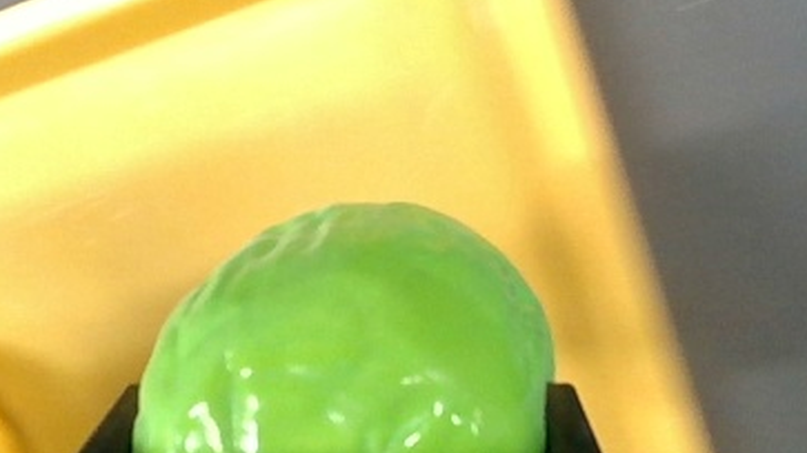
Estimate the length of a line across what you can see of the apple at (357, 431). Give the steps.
Actual span: about 6.2 cm
Opposite edges: (134, 431), (545, 431)
Span in pixels = 545 - 134 = 411 px
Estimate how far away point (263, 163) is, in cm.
30.2
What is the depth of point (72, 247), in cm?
32.2
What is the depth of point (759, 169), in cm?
27.2
